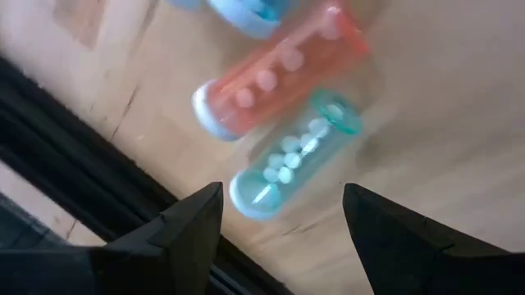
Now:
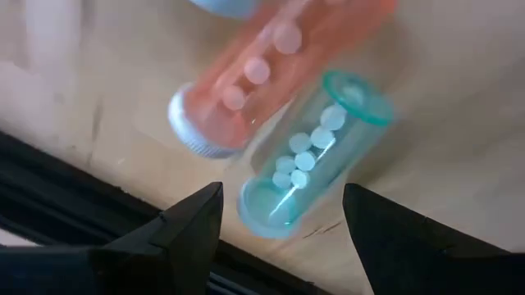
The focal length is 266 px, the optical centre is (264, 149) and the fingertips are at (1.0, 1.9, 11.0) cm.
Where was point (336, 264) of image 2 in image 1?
[308, 267]
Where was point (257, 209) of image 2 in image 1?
[247, 195]
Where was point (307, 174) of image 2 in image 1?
[292, 172]
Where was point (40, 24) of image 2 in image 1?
[112, 20]
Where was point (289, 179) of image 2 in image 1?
[276, 174]
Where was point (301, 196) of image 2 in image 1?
[285, 189]
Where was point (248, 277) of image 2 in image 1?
[227, 266]
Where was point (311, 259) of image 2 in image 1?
[286, 259]
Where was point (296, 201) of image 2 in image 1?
[280, 195]
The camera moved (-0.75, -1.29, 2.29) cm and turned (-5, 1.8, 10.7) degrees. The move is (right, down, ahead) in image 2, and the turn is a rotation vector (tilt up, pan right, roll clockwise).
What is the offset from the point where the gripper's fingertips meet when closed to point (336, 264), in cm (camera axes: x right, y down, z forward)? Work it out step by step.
Match in image 1: (308, 267)
Lens distortion: small
Without the rotation = (308, 267) rotated by (5, -1.8, -10.7) degrees = (316, 231)
Shift in y = 231 − 264 = -33 px
Pixels from centre = 231 − 149 = 82 px
Depth = (focal length × move down − pixels from centre × move ahead) / shift = (266 × (-1.29) − 82 × 2.29) / (-33) = (-343.14 − 187.78) / (-33) = -530.92 / (-33) = 16.1 cm
Right of the camera = (x − centre x) × depth / focal length = (336 − 264) × 16.1 / 266 = 4.4 cm
Down from the camera = (y − centre y) × depth / focal length = (264 − 149) × 16.1 / 266 = 7.0 cm
From the fingertips = (right, down, depth) − fingertips = (4.4, 7.0, 16.1) − (1.0, 1.9, 11.0) = (3.4, 5.1, 5.1) cm
If I closed now, would that point be between the fingertips? no
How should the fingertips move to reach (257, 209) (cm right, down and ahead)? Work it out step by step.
Match in image 1: (247, 195)
Lens distortion: small
Without the rotation = (247, 195) rotated by (5, -1.8, -10.7) degrees = (245, 175)
Shift in y = 175 − 209 = -34 px
Pixels from centre = 175 − 149 = 26 px
Depth = (focal length × move down − pixels from centre × move ahead) / shift = (266 × (-1.29) − 26 × 2.29) / (-34) = (-343.14 − 59.54) / (-34) = -402.68 / (-34) = 11.8 cm
Right of the camera = (x − centre x) × depth / focal length = (257 − 264) × 11.8 / 266 = -0.3 cm
Down from the camera = (y − centre y) × depth / focal length = (209 − 149) × 11.8 / 266 = 2.7 cm
From the fingertips = (right, down, depth) − fingertips = (-0.3, 2.7, 11.8) − (1.0, 1.9, 11.0) = (-1.3, 0.8, 0.8) cm
If I closed now, would that point be between the fingertips? maybe
